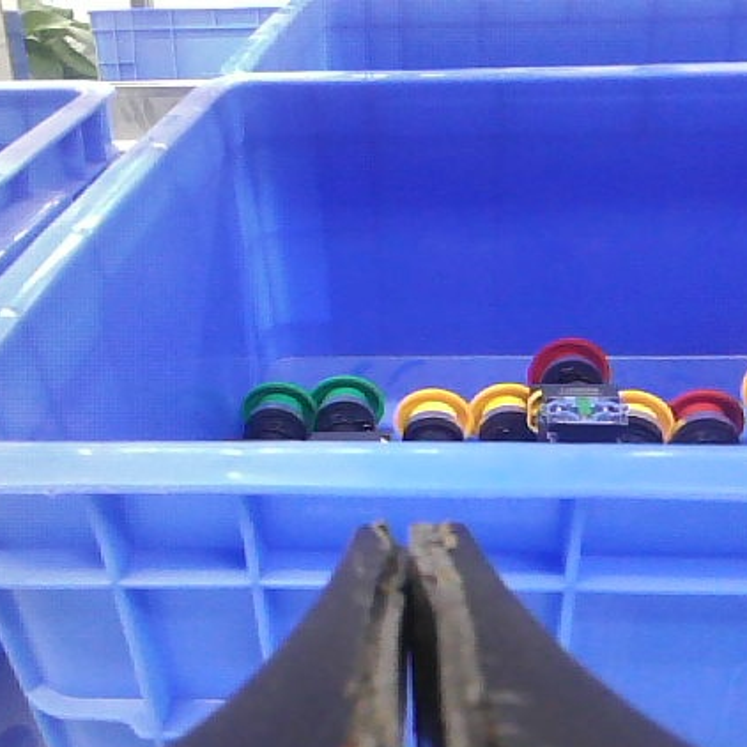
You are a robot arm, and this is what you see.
How should I move — left/right, up/down — so the gripper aims at the blue crate near (422, 468), in centimeters? Return JSON. Use signs: + is right and down.

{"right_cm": 0.4, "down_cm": -0.1}

